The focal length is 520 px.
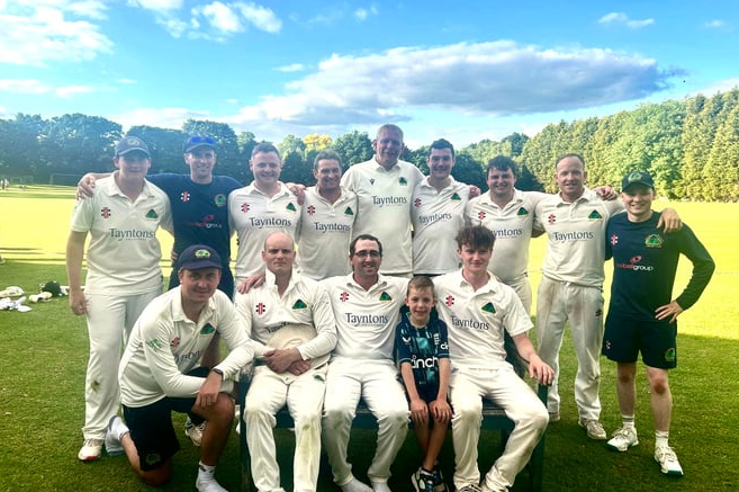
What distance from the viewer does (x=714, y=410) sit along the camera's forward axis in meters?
5.20

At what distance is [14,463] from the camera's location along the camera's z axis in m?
3.94

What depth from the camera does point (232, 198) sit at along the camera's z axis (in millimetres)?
5063

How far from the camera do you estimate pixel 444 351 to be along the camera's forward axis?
157 inches

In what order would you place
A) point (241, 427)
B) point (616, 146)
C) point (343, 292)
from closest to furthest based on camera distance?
point (241, 427)
point (343, 292)
point (616, 146)

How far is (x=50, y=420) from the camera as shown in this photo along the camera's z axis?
4645mm

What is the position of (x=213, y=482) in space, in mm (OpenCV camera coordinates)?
(-1105, 1669, 3690)

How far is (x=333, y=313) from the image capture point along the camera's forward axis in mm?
4339

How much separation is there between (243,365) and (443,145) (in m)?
2.95

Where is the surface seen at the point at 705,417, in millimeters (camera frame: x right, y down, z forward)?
(3249, 1652, 5048)

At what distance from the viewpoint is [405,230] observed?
17.6 ft

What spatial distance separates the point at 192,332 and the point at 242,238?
1395 millimetres

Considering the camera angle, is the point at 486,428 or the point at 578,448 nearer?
the point at 486,428

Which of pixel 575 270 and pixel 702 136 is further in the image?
pixel 702 136

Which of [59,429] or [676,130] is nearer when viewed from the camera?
[59,429]

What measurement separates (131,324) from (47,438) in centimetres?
111

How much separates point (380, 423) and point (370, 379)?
0.42 m

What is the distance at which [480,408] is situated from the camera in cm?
364

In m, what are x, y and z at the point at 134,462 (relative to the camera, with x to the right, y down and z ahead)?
(-1.71, 1.57, 3.80)

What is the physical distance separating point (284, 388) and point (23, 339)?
16.3ft

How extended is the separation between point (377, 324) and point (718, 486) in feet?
9.18

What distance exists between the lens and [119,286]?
14.3 ft

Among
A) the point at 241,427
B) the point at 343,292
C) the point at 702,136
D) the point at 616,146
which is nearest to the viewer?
the point at 241,427
